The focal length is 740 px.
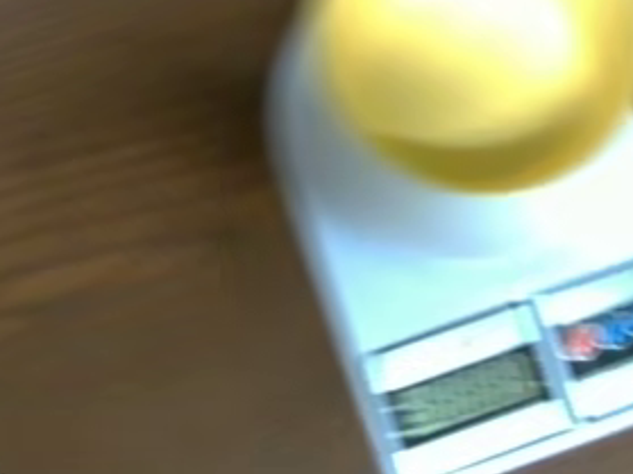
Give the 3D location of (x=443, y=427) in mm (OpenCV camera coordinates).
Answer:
(50, 75, 286)

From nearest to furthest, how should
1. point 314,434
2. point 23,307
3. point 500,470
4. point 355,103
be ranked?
point 355,103 < point 500,470 < point 314,434 < point 23,307

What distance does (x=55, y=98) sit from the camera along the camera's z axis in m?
0.347

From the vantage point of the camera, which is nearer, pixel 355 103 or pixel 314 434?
pixel 355 103

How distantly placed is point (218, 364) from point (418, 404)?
8.7 cm

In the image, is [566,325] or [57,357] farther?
[57,357]

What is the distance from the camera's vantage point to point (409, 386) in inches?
11.37

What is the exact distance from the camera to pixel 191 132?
1.109 ft

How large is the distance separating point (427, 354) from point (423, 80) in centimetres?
10.8

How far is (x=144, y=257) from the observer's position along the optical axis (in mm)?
328

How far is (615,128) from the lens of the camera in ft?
0.793

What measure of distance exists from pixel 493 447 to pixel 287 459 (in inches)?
3.32

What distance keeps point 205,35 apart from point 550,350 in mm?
209

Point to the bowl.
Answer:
(482, 26)

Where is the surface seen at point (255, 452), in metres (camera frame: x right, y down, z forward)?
(-0.025, 0.089, 0.306)

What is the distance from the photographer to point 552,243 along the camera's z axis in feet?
0.959

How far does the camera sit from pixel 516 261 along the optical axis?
0.292 m

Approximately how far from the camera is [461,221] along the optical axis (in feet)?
0.942
